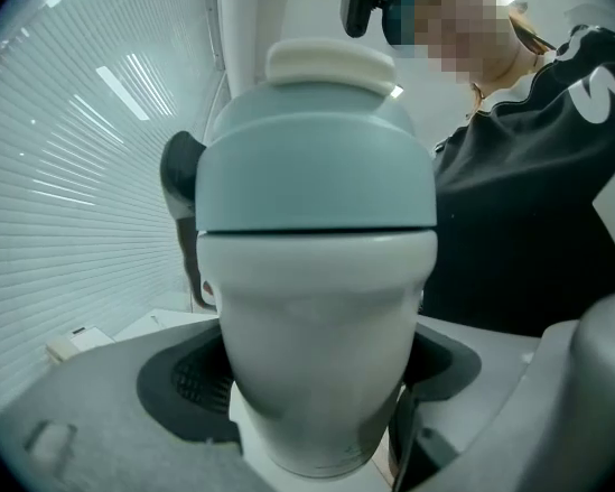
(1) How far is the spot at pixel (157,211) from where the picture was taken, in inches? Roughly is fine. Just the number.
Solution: 23
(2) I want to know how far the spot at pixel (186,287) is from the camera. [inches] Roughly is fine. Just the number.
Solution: 35
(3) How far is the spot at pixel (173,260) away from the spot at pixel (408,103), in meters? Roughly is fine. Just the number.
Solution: 3.51
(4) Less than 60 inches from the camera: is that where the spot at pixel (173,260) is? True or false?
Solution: true
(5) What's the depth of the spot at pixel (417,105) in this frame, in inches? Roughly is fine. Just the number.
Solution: 76
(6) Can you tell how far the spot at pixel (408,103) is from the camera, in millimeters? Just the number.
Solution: 1947
